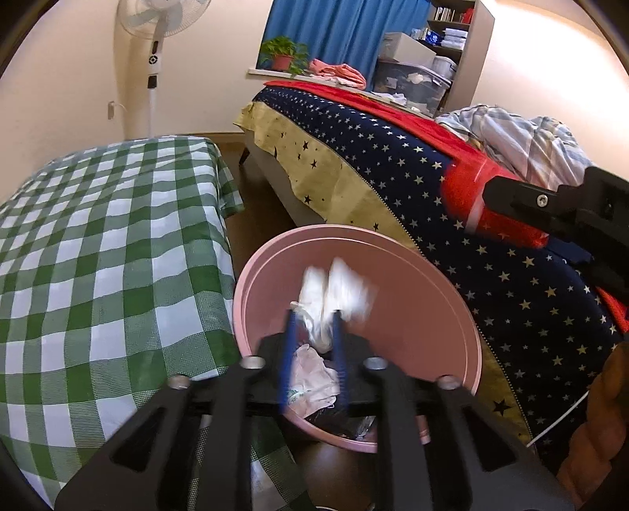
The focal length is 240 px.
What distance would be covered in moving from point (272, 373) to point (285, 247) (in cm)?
19.3

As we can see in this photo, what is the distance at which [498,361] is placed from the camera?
0.20m

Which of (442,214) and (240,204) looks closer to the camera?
(442,214)

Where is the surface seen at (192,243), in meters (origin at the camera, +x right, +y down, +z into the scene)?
(-0.109, -0.012, 0.195)

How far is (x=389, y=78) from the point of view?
1810mm

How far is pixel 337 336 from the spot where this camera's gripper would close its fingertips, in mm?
36

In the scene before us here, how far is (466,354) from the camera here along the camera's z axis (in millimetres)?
207

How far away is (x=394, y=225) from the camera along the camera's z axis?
331 millimetres

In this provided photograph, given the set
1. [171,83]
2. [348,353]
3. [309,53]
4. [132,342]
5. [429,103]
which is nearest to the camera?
[348,353]

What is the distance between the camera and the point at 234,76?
1076mm

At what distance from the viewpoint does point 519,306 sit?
0.18 metres

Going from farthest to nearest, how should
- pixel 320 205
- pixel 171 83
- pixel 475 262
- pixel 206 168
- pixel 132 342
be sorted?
1. pixel 171 83
2. pixel 320 205
3. pixel 206 168
4. pixel 475 262
5. pixel 132 342

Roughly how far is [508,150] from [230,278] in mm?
785

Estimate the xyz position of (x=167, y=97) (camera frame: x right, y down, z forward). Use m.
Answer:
(-0.839, -0.906, 0.962)

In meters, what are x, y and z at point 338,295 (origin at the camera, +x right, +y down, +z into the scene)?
(0.012, 0.020, 0.124)

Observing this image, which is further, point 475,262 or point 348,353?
point 475,262

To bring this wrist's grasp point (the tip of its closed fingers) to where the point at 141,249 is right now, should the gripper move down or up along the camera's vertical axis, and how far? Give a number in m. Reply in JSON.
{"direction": "up", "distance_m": 0.042}

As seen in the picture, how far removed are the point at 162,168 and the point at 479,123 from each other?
942mm

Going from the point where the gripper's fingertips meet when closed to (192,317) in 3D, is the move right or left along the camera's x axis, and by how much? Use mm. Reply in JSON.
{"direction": "left", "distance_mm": 82}

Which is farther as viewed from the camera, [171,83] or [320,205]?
[171,83]

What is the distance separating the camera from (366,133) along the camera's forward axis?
13.99 inches

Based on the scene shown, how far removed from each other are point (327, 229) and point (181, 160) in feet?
0.83

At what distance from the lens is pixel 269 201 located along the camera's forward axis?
3.221ft

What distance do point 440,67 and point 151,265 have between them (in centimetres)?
280.5

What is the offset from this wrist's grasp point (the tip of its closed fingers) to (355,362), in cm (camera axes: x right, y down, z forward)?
(1.5, 0.2, -5.2)

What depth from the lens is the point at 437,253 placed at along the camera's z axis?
0.28 m

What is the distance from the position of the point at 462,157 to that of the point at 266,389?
0.33 metres
